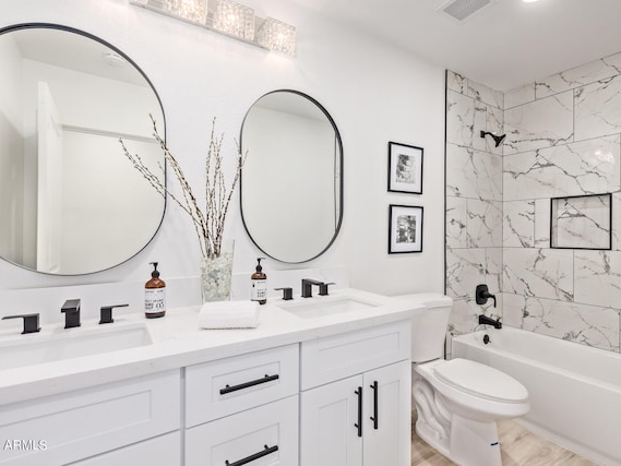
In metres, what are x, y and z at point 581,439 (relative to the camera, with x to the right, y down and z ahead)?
(1.62, 1.23, 1.87)

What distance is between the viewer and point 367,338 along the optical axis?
130 centimetres

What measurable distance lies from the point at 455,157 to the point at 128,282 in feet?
7.82

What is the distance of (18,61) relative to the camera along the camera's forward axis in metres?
1.18

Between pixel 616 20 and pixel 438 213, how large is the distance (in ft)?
4.94

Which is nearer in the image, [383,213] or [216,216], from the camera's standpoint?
[216,216]

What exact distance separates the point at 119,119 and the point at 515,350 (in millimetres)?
3205

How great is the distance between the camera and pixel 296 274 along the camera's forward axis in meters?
1.72

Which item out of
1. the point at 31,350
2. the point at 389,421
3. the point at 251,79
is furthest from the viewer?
the point at 251,79

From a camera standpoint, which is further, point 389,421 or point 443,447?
point 443,447

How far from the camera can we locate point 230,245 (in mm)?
1571

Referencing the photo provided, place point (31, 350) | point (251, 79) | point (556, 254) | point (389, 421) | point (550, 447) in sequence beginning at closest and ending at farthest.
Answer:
point (31, 350) → point (389, 421) → point (251, 79) → point (550, 447) → point (556, 254)

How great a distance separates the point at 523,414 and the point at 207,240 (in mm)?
1761

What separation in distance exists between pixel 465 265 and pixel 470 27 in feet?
5.50

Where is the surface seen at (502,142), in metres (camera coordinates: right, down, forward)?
(1.78, -0.84, 2.91)

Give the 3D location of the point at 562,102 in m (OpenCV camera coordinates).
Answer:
(2.03, -1.05, 2.51)

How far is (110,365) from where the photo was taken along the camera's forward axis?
2.66ft

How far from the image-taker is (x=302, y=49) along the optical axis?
70.2 inches

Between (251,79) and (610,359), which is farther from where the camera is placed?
(610,359)

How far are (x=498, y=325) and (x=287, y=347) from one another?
86.0 inches

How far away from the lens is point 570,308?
2438 millimetres

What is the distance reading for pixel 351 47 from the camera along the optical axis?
1.96m

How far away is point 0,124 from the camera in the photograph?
1.14m
